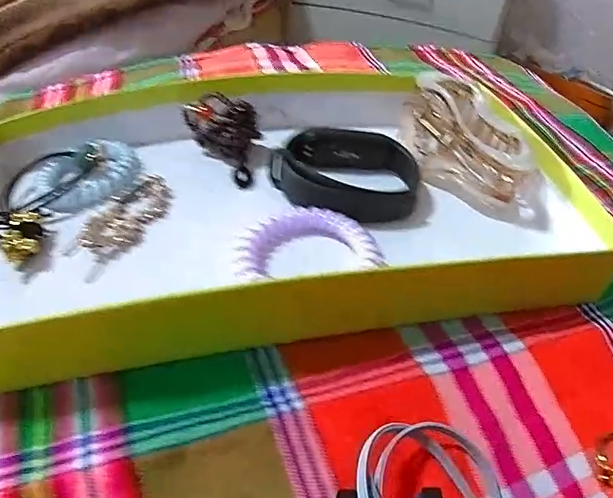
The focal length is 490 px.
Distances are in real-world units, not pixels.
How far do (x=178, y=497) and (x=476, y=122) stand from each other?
0.207m

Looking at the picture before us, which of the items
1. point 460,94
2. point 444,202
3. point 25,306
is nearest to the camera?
point 25,306

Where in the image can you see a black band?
[354, 181]

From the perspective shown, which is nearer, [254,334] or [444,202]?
[254,334]

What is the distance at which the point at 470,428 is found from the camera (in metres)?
0.138

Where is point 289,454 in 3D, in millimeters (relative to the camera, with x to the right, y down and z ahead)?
(-6, 57, 130)

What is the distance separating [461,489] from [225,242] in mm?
126

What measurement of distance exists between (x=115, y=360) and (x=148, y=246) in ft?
0.192

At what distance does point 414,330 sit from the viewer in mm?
168

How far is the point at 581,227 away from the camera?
19.7 cm

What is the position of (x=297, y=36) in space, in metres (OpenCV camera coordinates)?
(-0.031, -0.418, 0.896)

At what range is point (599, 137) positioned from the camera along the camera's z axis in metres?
0.316

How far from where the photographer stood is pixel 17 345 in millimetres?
126

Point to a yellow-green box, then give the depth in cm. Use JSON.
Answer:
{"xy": [266, 316], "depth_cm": 14.5}

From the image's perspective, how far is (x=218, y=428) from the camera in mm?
135

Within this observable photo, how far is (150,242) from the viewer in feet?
0.629

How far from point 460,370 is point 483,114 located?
143 mm

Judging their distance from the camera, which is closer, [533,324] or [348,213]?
[533,324]

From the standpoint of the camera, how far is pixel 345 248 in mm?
194

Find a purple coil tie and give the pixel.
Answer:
[313, 241]

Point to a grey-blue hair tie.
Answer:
(441,451)
